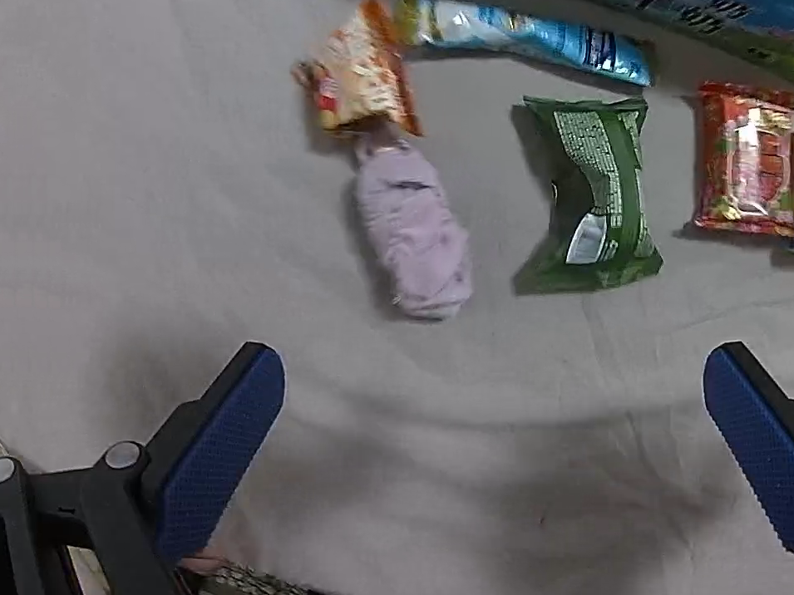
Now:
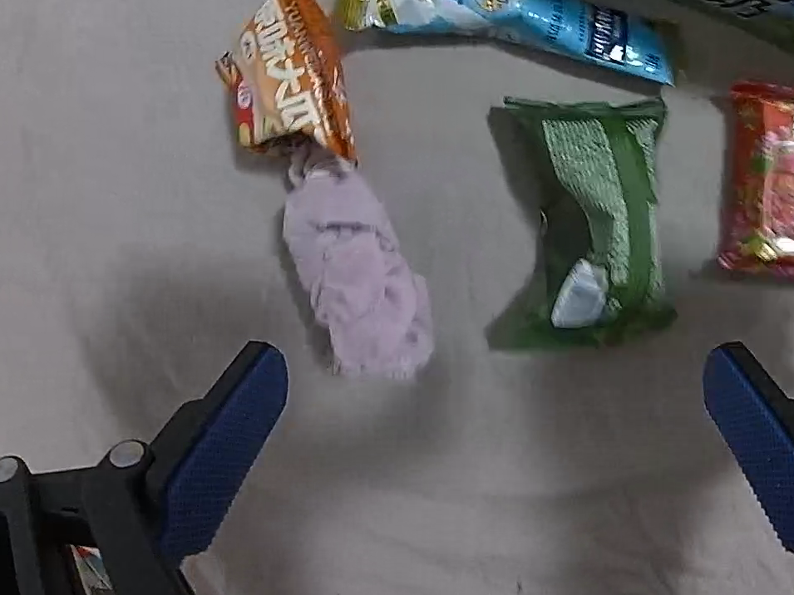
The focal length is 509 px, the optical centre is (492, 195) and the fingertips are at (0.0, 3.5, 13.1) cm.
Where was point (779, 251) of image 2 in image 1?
[742, 212]
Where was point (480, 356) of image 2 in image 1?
[508, 298]
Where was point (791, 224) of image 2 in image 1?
[751, 191]
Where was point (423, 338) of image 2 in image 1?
[466, 279]
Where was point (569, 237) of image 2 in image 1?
[576, 204]
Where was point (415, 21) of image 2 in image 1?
[456, 38]
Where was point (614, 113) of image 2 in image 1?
[607, 108]
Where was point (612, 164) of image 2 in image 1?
[607, 142]
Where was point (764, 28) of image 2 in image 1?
[721, 41]
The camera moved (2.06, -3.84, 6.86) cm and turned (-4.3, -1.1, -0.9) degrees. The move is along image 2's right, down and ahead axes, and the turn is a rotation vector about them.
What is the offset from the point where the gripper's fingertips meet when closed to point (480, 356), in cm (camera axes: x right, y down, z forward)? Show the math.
Same point in image 1: (508, 298)
Lens distortion: small
With the camera's turn undone = (508, 298) rotated by (4.3, 1.1, 0.9) degrees = (516, 259)
Disparity in y = 259 - 356 = -97 px
Pixels from centre = 259 - 195 = 64 px
Depth = (focal length * move down - pixels from centre * move ahead) / disparity = (509 * (-3.84) - 64 * 6.86) / (-97) = (-1954.56 - 439.04) / (-97) = -2393.6 / (-97) = 24.7 cm
Right of the camera ~ -0.6 cm
Down from the camera ~ 8.0 cm
Offset = (right, down, depth) - fingertips = (-0.6, 8.0, 24.7) - (0.0, 3.5, 13.1) = (-0.6, 4.5, 11.6) cm
Between the fingers? no
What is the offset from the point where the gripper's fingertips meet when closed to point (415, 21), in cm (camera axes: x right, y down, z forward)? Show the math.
Same point in image 1: (456, 38)
Lens distortion: small
With the camera's turn undone = (456, 38) rotated by (4.3, 1.1, 0.9) degrees = (468, -5)
Disparity in x = 468 - 415 = 53 px
Pixels from centre = 468 - 492 = -24 px
Depth = (focal length * move right - pixels from centre * move ahead) / disparity = (509 * 2.06 - (-24) * 6.86) / 53 = (1048.54 - (-164.64)) / 53 = 1213.18 / 53 = 22.9 cm
Right of the camera ~ -3.7 cm
Down from the camera ~ -8.3 cm
Offset = (right, down, depth) - fingertips = (-3.7, -8.3, 22.9) - (0.0, 3.5, 13.1) = (-3.7, -11.8, 9.8) cm
Between the fingers? no
